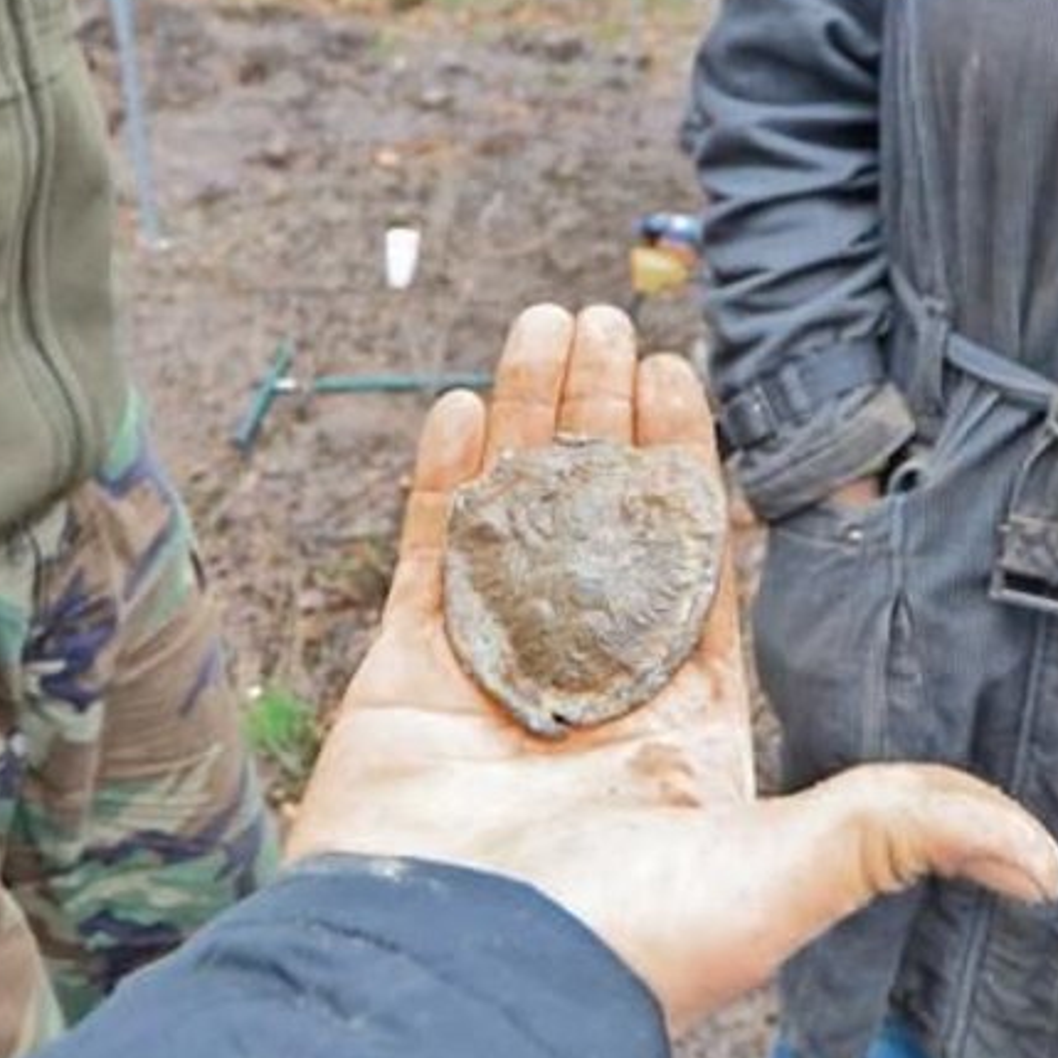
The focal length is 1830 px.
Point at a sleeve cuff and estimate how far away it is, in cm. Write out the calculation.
Position in the image: (827, 452)
Edges: (746, 494), (911, 408)
Span in the image = √((911 − 746)² + (494 − 408)²) = 186 px
Real span ≈ 9.4 cm
Depth = focal length × real span / span in the image = 1830 × 9.4 / 186 = 92.5 cm
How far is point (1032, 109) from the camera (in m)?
0.815
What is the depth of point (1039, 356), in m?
0.861
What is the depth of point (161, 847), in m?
1.102
